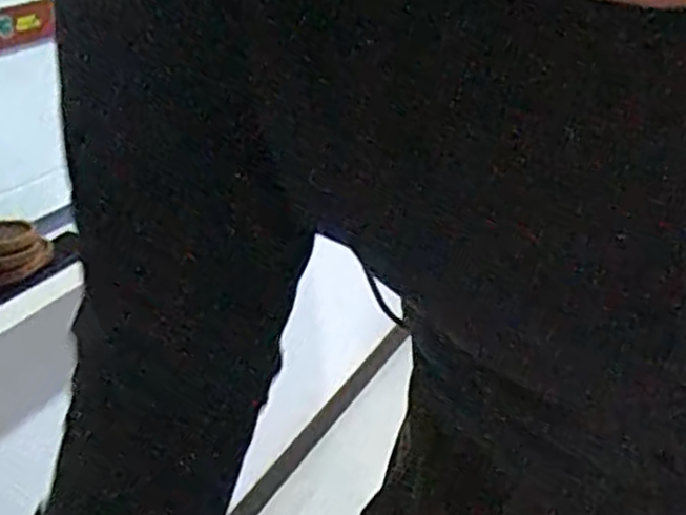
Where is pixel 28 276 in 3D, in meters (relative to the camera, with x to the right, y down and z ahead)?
(-0.413, 0.026, 1.001)

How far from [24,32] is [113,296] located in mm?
743

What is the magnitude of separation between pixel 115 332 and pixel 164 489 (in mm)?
97

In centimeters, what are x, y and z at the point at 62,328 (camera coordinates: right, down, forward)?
(-44.0, 11.1, 119.3)

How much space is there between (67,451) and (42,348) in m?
0.815

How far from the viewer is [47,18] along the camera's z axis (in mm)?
1017

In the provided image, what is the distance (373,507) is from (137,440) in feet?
0.923

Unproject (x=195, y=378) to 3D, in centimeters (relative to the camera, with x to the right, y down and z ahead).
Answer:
(-8.3, 6.8, 42.7)

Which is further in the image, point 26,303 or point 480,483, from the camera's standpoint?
point 26,303

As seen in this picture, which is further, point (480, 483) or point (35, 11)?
point (35, 11)

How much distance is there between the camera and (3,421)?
1.151 meters

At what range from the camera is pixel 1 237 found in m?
1.017

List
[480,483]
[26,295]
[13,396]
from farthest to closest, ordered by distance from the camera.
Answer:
[13,396], [26,295], [480,483]

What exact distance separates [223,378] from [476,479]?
203 mm

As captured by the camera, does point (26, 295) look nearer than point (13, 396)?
Yes

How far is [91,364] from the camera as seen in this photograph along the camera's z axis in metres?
0.409

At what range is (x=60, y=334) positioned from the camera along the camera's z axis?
1190mm

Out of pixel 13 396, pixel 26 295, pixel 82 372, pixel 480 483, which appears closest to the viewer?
pixel 82 372

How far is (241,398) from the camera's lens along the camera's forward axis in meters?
0.440

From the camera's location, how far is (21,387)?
1160mm

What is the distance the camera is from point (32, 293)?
3.305 ft

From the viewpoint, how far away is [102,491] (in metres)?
0.416

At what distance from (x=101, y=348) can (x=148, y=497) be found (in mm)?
90
